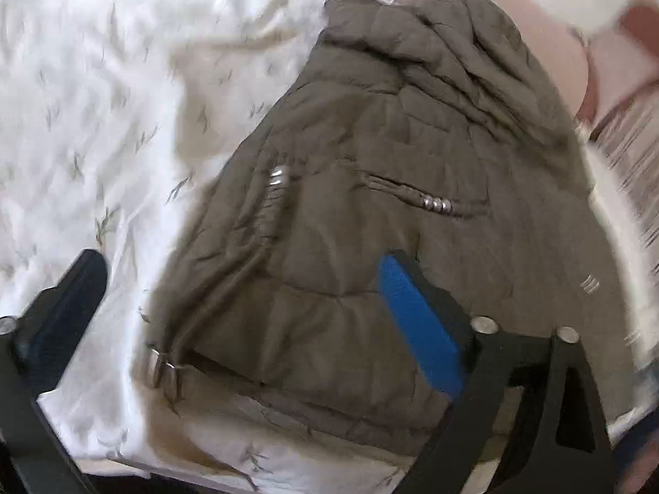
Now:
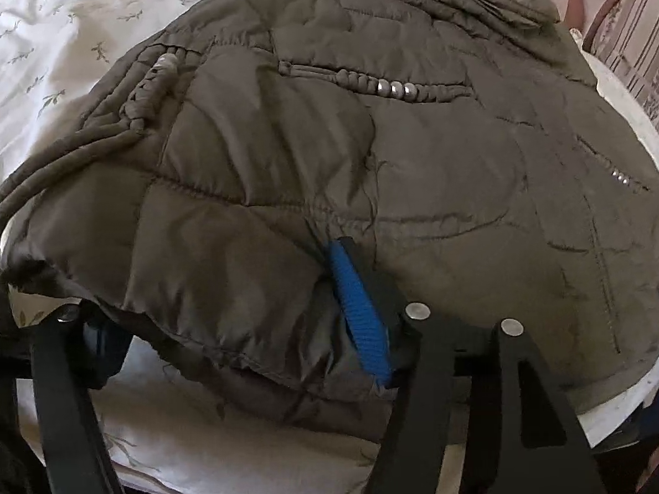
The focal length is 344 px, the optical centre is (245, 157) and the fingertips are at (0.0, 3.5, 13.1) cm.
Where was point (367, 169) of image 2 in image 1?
[413, 274]
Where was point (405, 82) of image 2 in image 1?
[444, 198]
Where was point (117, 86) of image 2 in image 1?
[245, 197]
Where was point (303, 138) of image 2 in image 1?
[378, 247]
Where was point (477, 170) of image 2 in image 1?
[484, 279]
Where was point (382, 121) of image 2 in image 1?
[425, 232]
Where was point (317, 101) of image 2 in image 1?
[386, 215]
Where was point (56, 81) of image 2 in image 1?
[178, 160]
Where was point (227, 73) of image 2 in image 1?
[326, 189]
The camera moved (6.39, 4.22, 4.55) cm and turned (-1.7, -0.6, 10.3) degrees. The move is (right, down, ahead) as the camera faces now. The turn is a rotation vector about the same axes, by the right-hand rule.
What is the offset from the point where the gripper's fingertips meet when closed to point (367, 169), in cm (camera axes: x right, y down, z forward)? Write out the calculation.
In image 1: (413, 274)
Lens distortion: too large to triangulate
Estimated depth ≈ 13.8 cm
Right of the camera ≈ 5.1 cm
Down from the camera ≈ 0.5 cm
From the fingertips = (right, down, depth) - fingertips = (5.1, 0.5, 13.8) - (0.0, 3.5, 13.1) = (5.1, -3.0, 0.7) cm
Between the fingers? no
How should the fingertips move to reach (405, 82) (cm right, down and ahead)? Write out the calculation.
In image 1: (444, 198)
Lens distortion: too large to triangulate
Estimated depth ≈ 17.7 cm
Right of the camera ≈ 9.1 cm
Down from the camera ≈ -4.3 cm
From the fingertips = (right, down, depth) - fingertips = (9.1, -4.3, 17.7) - (0.0, 3.5, 13.1) = (9.1, -7.8, 4.6) cm
Between the fingers? no
